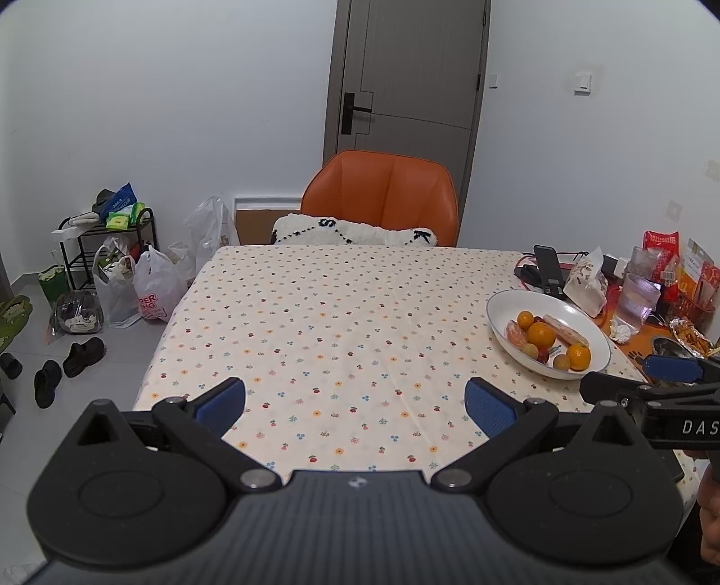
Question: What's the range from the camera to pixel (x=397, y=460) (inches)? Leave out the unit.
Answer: 10.9

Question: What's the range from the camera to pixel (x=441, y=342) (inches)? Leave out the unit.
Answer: 17.1

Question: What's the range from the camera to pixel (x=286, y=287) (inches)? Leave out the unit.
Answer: 20.7

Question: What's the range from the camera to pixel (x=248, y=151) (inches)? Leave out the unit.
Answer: 63.4

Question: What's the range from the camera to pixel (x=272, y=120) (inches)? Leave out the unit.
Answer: 60.9

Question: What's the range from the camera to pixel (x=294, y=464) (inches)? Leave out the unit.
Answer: 10.4

